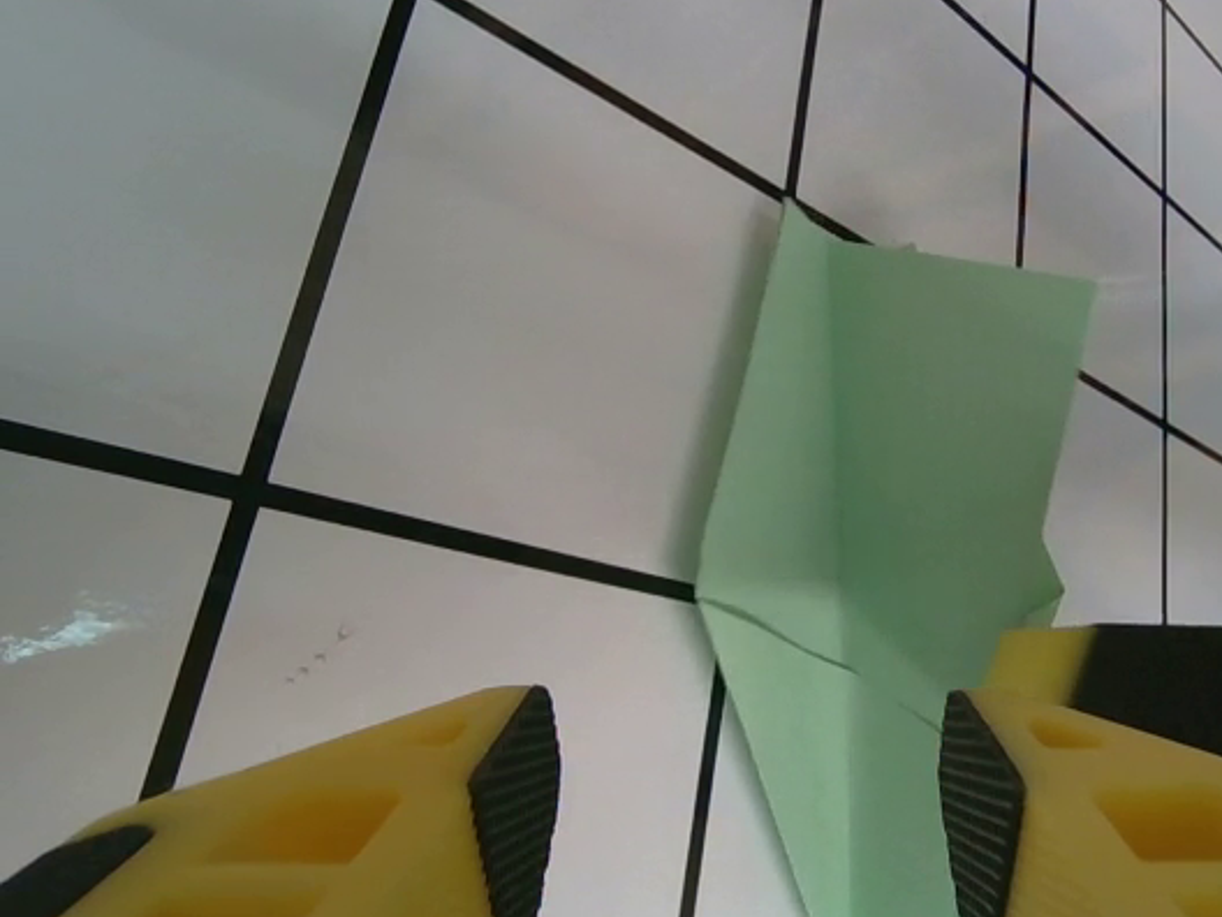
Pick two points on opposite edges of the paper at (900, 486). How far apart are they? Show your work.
Real span ≈ 14.6 cm
Endpoints: (798, 892), (958, 259)
Span in the image = √((958 − 798)² + (892 − 259)²) = 653 px
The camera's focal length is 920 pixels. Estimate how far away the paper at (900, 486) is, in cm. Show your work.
Distance from the camera = focal length × real span / span in the image = 920 × 14.6 / 653 = 20.6 cm
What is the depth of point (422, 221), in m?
0.17
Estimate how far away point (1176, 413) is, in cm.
35.4
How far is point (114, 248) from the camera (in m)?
0.14
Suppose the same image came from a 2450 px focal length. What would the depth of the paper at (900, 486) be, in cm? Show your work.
Distance from the camera = focal length × real span / span in the image = 2450 × 14.6 / 653 = 54.8 cm
